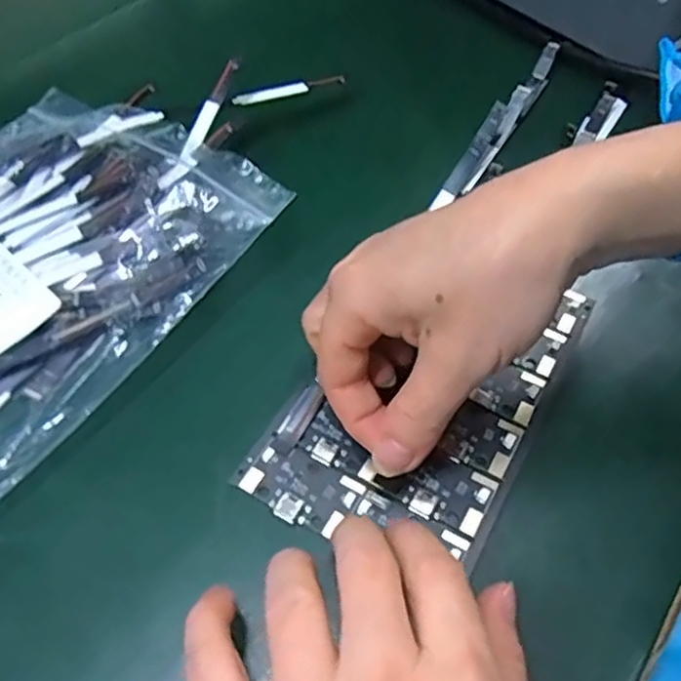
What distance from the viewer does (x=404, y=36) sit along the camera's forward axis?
39.6cm

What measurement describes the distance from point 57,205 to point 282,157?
13.0 cm

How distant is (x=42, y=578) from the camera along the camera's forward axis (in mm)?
196

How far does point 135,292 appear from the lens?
0.24 m

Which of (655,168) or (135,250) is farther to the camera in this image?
(135,250)

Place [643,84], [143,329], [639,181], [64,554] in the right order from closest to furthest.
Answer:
[639,181], [64,554], [143,329], [643,84]

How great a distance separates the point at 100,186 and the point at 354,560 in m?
0.18

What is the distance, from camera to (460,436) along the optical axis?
0.22 m

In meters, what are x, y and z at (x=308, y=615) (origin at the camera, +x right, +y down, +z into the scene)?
(-0.007, 0.062, 0.149)

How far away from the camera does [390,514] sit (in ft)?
0.67

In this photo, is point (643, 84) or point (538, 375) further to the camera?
point (643, 84)

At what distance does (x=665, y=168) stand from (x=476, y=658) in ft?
0.41

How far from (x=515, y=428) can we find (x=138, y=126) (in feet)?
0.64

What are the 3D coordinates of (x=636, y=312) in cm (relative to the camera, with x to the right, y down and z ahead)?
(11.5, -1.1, 25.7)

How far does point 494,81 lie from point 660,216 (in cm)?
22.4

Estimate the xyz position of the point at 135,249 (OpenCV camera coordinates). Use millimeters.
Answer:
(-77, -34, 249)

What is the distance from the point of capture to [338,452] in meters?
0.22

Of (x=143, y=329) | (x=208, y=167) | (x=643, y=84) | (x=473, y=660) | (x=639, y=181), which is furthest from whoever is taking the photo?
(x=643, y=84)

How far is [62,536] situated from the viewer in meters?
0.20

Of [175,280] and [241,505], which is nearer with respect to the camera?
[241,505]

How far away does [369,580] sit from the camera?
6.04 inches

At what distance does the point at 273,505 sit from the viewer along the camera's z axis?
207 millimetres

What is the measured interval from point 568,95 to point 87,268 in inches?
10.35
